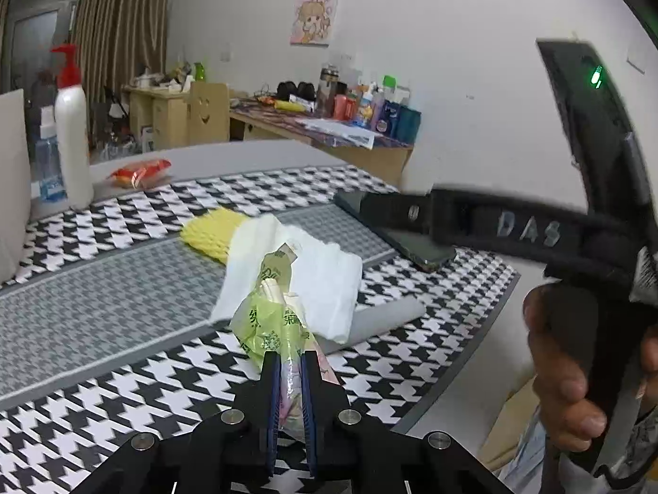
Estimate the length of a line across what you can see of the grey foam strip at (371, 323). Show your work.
True size ≈ 2.1 cm
Edge pixels: (366, 308), (376, 335)
Size in pixels = √((376 - 366)² + (335 - 308)²) = 29 px
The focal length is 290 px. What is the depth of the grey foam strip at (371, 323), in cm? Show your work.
Distance from the camera = focal length × true size / size in pixels = 290 × 2.1 / 29 = 21.0 cm
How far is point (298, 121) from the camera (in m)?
0.844
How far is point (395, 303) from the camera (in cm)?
22.1
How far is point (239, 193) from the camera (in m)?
0.350
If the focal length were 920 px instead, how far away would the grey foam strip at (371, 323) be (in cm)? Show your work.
Distance from the camera = focal length × true size / size in pixels = 920 × 2.1 / 29 = 66.6 cm
